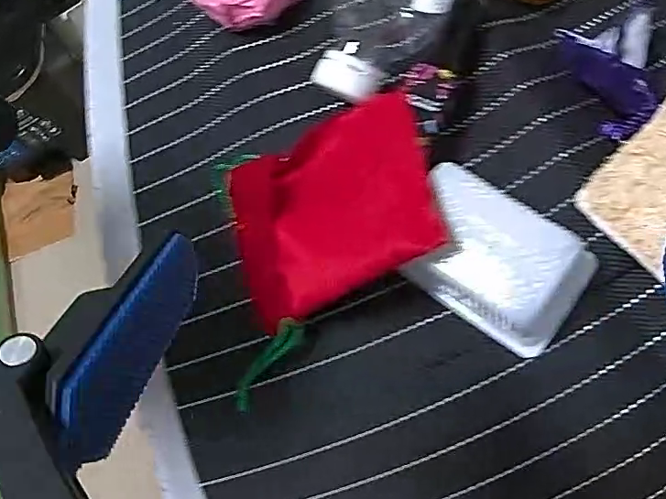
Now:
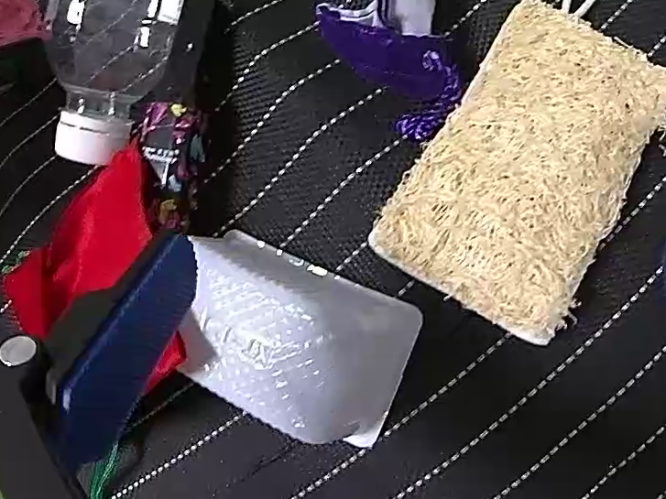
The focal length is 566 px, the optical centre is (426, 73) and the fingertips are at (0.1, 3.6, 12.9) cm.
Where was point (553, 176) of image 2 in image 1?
out of view
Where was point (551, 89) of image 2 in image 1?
out of view
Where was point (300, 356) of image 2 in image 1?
[528, 257]
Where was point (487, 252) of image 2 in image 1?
[660, 217]
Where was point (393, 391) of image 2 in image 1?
[563, 317]
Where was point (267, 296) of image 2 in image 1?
[515, 210]
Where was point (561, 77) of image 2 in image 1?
out of view
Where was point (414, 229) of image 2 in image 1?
[612, 193]
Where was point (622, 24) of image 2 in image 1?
out of view
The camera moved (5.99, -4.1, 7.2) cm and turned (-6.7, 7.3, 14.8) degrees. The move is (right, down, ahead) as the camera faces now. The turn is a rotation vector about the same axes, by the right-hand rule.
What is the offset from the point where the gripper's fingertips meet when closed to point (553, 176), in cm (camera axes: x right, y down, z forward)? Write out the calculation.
In image 1: out of view, so can't triangulate
Depth ~ 16.1 cm
Right of the camera = (x - centre x) * depth / focal length = (553 - 426) * 16.1 / 566 = 3.6 cm
Down from the camera = (y - centre y) * depth / focal length = (176 - 73) * 16.1 / 566 = 2.9 cm
Offset = (right, down, depth) - fingertips = (3.6, 2.9, 16.1) - (0.1, 3.6, 12.9) = (3.5, -0.7, 3.2) cm
Would the fingertips close on that exact spot? no
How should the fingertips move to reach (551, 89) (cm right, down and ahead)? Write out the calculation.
In image 1: out of view, so can't triangulate
Depth ~ 17.5 cm
Right of the camera = (x - centre x) * depth / focal length = (551 - 426) * 17.5 / 566 = 3.9 cm
Down from the camera = (y - centre y) * depth / focal length = (89 - 73) * 17.5 / 566 = 0.5 cm
Offset = (right, down, depth) - fingertips = (3.9, 0.5, 17.5) - (0.1, 3.6, 12.9) = (3.8, -3.1, 4.6) cm
Would the fingertips close on that exact spot? no
